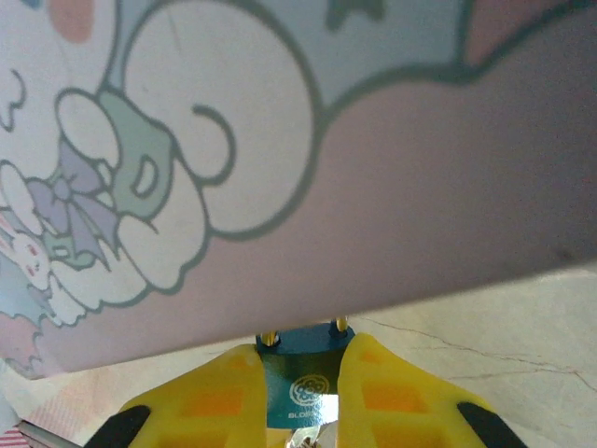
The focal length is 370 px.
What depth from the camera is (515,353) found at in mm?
106

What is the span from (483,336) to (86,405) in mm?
380

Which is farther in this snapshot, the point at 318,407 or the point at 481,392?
the point at 481,392

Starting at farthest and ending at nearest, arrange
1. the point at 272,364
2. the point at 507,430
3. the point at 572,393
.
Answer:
the point at 572,393
the point at 272,364
the point at 507,430

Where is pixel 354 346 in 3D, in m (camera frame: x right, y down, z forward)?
(0.014, 0.028, 0.084)

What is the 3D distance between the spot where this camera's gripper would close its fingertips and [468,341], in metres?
0.06

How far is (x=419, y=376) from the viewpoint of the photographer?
72 millimetres

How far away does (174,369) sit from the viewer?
0.727 feet

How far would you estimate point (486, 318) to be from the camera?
106mm

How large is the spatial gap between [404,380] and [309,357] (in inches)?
0.95

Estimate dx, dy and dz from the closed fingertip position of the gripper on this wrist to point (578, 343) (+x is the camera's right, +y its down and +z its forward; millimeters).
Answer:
(74, -4, 3)

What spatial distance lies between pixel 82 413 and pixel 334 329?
390 mm

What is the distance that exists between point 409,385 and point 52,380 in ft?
1.41

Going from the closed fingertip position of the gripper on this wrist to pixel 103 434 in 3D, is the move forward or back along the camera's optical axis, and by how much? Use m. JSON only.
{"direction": "back", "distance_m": 0.037}

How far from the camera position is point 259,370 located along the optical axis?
0.08 m

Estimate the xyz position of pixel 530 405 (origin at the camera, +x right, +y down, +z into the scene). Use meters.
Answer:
(0.072, 0.055, 0.110)

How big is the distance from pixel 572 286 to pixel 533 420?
4.9 centimetres

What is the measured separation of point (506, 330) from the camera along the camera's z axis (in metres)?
0.10

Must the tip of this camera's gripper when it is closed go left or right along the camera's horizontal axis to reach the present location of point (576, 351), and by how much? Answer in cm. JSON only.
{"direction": "right", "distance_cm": 7.4}

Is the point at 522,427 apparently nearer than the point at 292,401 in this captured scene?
No

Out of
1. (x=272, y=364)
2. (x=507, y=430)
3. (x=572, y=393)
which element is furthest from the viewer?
(x=572, y=393)

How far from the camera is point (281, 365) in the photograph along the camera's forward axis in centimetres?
8.7

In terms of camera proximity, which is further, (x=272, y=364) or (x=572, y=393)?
(x=572, y=393)

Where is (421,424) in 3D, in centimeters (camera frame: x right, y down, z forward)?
(2.0, 3.2, 5.8)

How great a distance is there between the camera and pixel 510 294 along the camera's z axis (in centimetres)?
10.0

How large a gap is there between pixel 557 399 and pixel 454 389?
6.3 cm

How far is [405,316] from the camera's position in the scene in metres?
0.12
